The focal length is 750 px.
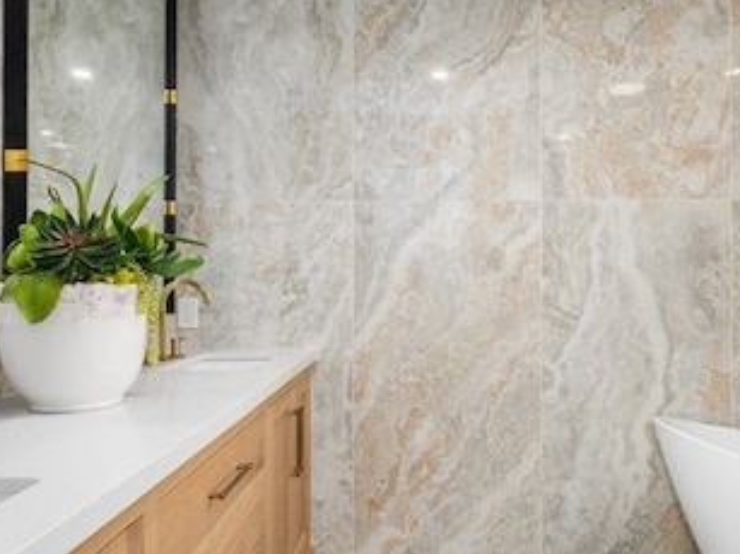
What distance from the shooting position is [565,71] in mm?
2840

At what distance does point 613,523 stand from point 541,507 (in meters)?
0.28

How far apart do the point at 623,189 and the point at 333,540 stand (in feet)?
5.72

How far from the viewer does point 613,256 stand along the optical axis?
9.27 ft

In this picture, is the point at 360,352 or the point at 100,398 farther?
the point at 360,352

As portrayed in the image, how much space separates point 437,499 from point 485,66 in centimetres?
167

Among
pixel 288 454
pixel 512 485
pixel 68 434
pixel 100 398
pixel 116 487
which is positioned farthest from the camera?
pixel 512 485

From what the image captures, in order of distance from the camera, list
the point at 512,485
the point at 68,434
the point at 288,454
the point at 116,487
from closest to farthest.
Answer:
the point at 116,487 < the point at 68,434 < the point at 288,454 < the point at 512,485

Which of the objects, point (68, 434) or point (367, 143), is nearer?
point (68, 434)

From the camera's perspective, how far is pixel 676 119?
9.22 feet

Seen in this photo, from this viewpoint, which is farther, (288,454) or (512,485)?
(512,485)

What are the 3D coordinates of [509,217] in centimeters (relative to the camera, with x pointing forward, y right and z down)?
(285, 54, -23)

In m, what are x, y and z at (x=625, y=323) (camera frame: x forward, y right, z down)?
(2.82, 0.98, 0.18)

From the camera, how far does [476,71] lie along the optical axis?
2.86 meters

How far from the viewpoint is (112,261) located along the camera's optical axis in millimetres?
1540

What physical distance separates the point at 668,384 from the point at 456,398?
81 cm

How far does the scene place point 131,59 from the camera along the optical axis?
2.43 metres

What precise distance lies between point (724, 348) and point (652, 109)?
95 centimetres

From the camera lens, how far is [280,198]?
2916 millimetres

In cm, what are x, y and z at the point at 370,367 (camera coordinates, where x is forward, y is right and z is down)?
(289, 1, 35)

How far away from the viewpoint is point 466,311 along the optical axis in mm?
2864

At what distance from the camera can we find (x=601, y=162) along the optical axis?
283 centimetres

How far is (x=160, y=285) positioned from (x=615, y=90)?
1.81m
